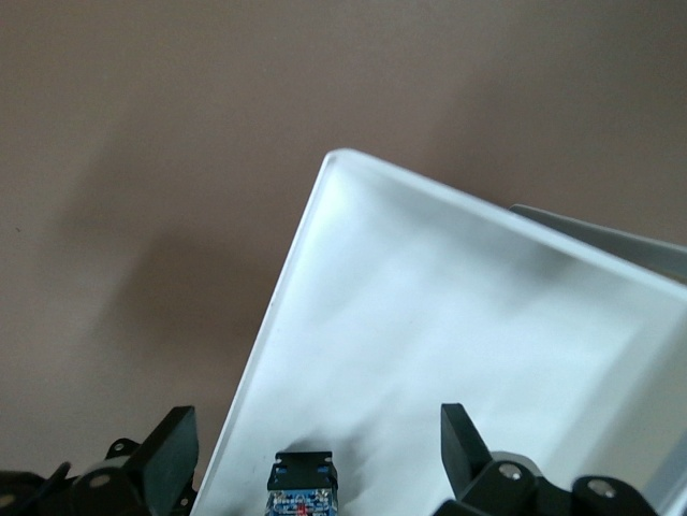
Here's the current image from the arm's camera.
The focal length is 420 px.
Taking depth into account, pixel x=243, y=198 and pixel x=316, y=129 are 9.9 cm apart.
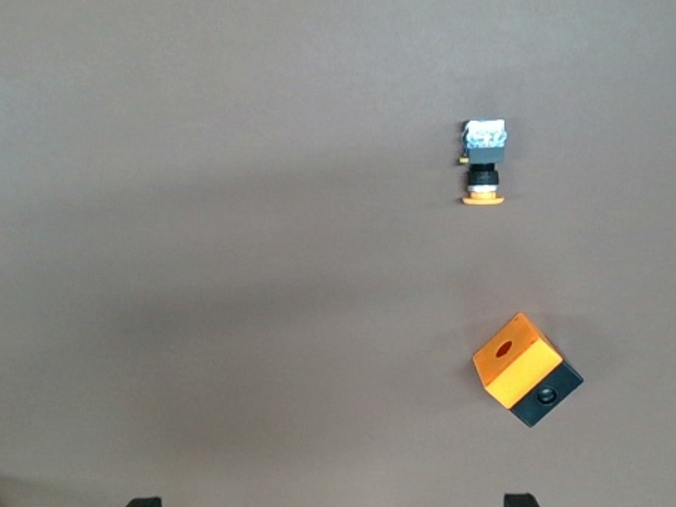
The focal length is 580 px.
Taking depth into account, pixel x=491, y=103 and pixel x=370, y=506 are 46.2 cm apart.
